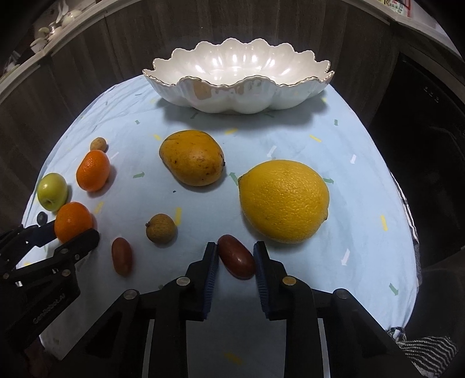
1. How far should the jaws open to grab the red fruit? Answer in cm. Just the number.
1.9
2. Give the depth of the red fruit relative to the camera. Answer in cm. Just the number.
10.7
